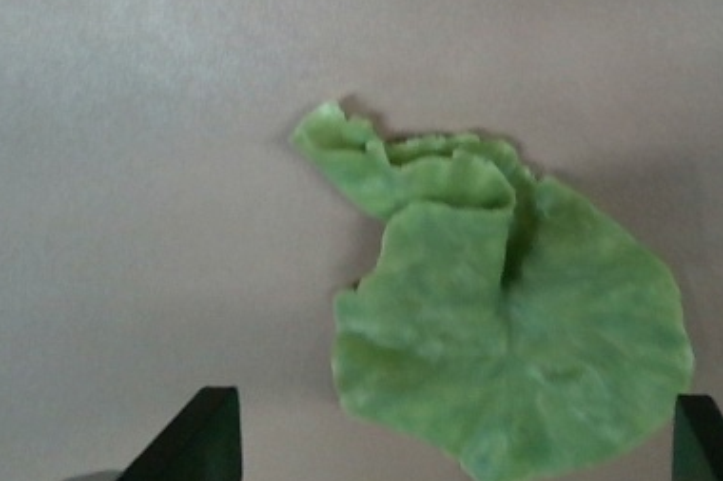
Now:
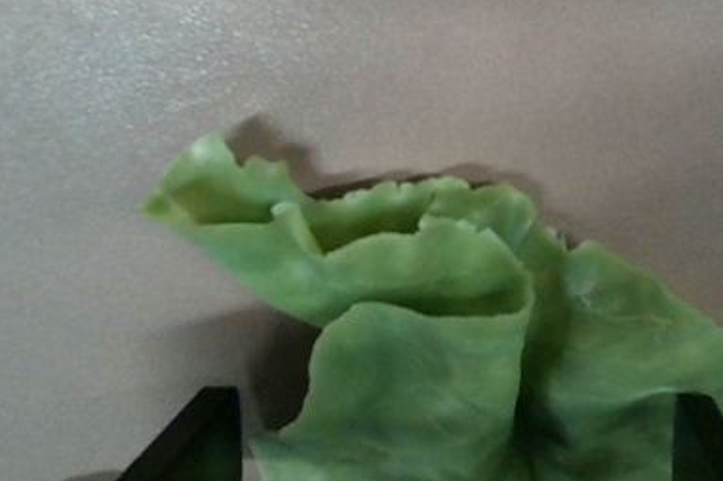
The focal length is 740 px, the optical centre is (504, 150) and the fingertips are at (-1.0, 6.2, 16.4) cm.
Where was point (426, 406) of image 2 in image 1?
[448, 269]
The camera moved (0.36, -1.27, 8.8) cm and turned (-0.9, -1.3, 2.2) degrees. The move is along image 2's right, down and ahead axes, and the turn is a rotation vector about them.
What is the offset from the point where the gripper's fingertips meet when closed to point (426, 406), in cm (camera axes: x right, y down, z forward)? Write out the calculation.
Match in image 1: (448, 269)
Lens distortion: small
With the camera's turn undone = (448, 269) rotated by (0.9, 1.3, -2.2) degrees = (469, 259)
Shift in y = 259 − 406 = -147 px
Pixels from centre = 259 − 150 = 109 px
Depth = (focal length × move down − pixels from centre × move ahead) ÷ shift = (740 × (-1.27) − 109 × 8.8) ÷ (-147) = (-939.8 − 959.2) ÷ (-147) = -1899 ÷ (-147) = 12.9 cm
Right of the camera = (x − centre x) × depth ÷ focal length = (426 − 504) × 12.9 ÷ 740 = -1.4 cm
Down from the camera = (y − centre y) × depth ÷ focal length = (406 − 150) × 12.9 ÷ 740 = 4.5 cm
Offset = (right, down, depth) − fingertips = (-1.4, 4.5, 12.9) − (-1.0, 6.2, 16.4) = (-0.4, -1.7, -3.5) cm
Between the fingers? no
